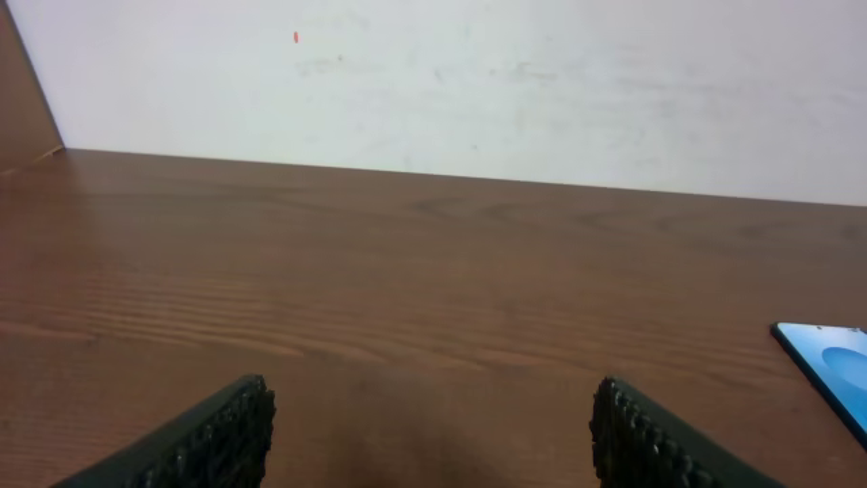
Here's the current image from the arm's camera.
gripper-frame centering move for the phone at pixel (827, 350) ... 30.9 centimeters to the right and 15.5 centimeters down
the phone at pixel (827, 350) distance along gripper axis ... 20.3 centimeters
